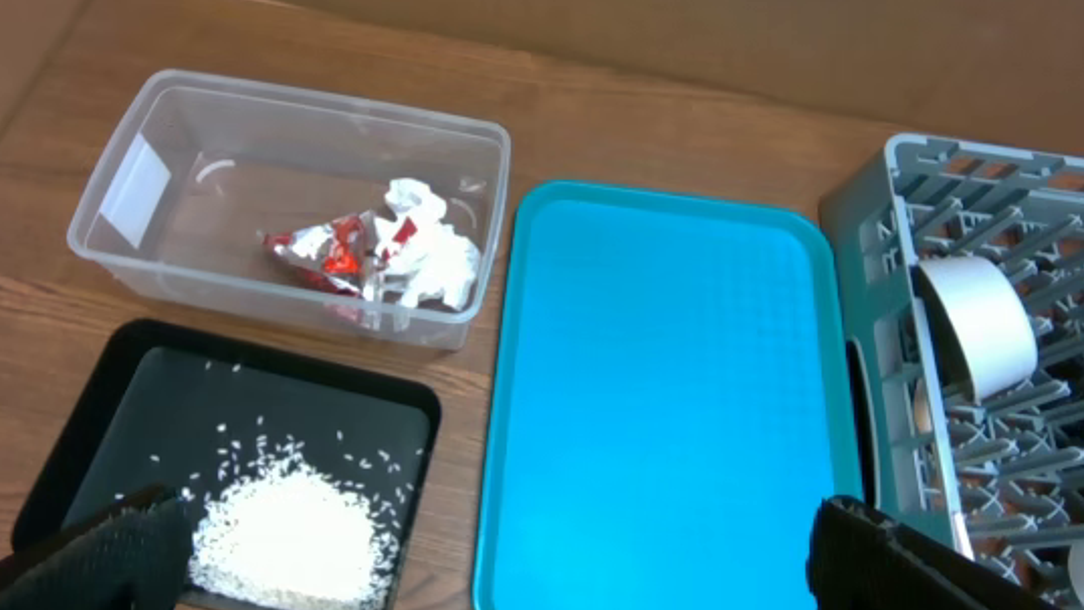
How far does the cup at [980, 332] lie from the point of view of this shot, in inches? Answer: 19 inches.
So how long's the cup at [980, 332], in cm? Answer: 10 centimetres.
